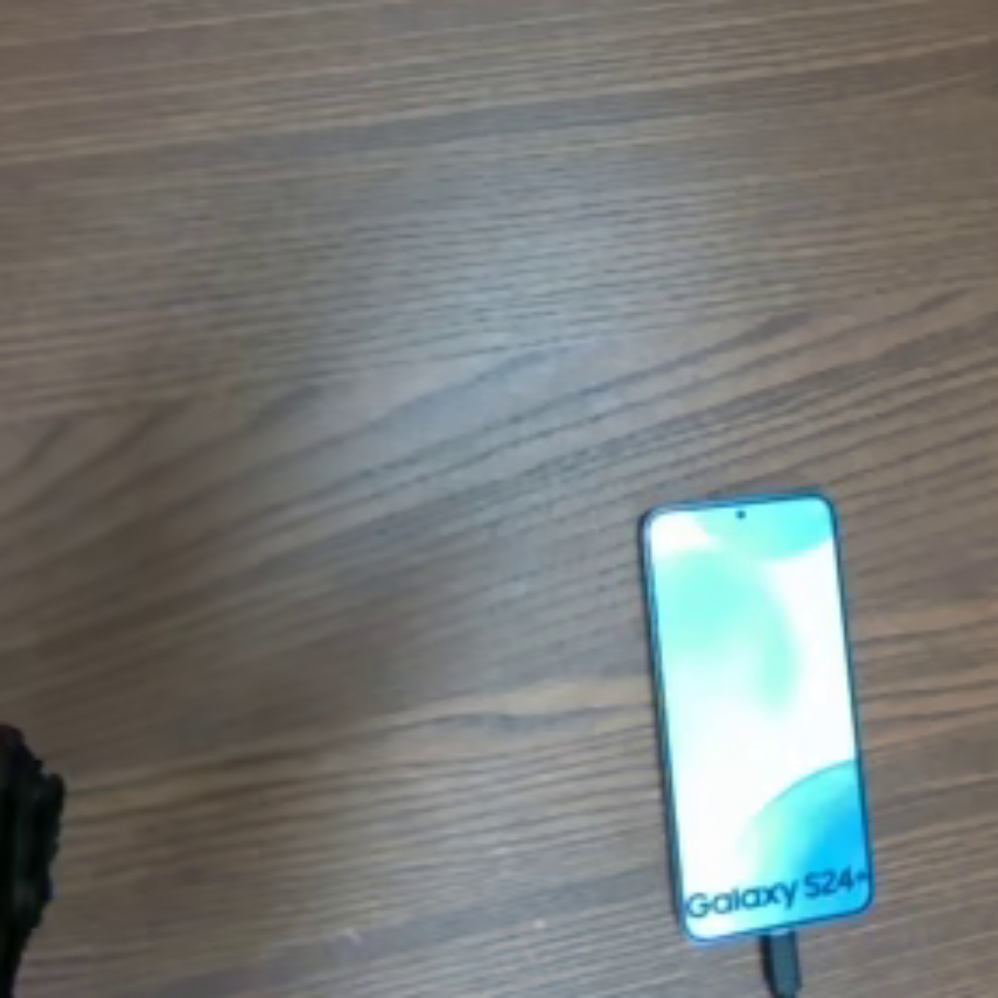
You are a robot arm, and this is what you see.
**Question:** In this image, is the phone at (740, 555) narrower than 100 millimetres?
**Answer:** yes

